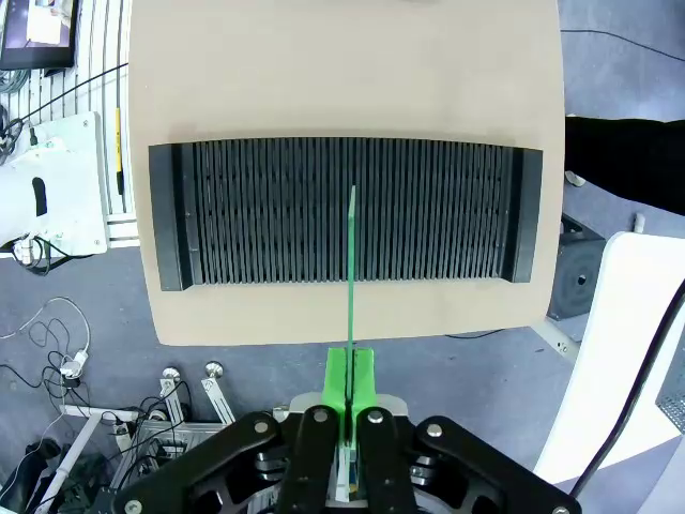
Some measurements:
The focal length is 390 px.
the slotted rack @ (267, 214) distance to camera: 17.7 inches
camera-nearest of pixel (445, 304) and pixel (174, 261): pixel (174, 261)
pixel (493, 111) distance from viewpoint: 17.8 inches
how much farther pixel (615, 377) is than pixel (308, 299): 4.7 inches
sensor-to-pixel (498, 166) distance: 17.9 inches
